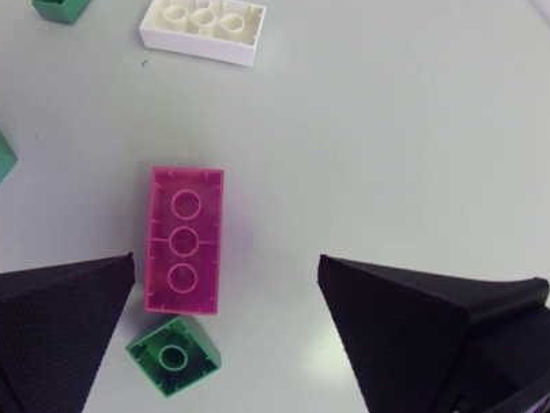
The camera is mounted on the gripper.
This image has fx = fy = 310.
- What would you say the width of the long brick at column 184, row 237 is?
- 3.1 centimetres
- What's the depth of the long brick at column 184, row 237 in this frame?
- 13.1 centimetres
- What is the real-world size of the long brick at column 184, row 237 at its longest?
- 6.4 centimetres
